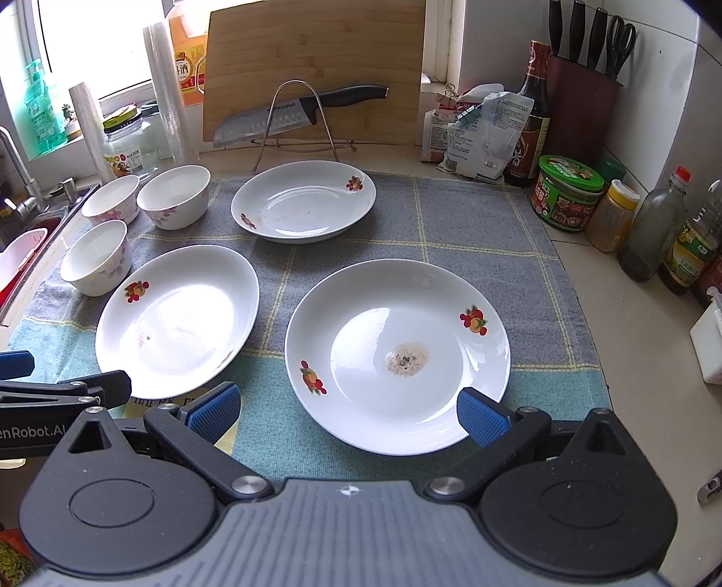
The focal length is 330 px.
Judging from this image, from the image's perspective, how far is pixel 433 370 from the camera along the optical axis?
275 mm

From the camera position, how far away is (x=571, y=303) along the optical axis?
1.080 feet

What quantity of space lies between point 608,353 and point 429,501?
35.6 cm

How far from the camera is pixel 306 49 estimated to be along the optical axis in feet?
1.304

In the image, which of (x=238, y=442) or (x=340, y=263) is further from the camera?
(x=340, y=263)

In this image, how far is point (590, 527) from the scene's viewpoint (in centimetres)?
3.7

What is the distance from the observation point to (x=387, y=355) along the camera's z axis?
28.7 centimetres

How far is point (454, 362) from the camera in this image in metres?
0.278

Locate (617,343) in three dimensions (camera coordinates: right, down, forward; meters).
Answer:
(0.298, 0.043, 0.301)

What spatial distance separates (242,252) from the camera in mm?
384

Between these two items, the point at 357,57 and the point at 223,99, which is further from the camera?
the point at 223,99

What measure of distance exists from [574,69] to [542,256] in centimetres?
29.9

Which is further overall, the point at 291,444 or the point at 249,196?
the point at 249,196

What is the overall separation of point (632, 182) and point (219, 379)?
23.10 inches

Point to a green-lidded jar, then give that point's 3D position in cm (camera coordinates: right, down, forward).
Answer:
(569, 192), at (28.6, -15.2, 37.2)

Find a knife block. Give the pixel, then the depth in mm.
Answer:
(582, 86), 339 mm

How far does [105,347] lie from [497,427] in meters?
0.343

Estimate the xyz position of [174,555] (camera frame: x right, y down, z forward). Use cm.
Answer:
(-2.7, 3.7, 3.5)

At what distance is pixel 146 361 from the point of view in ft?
0.939
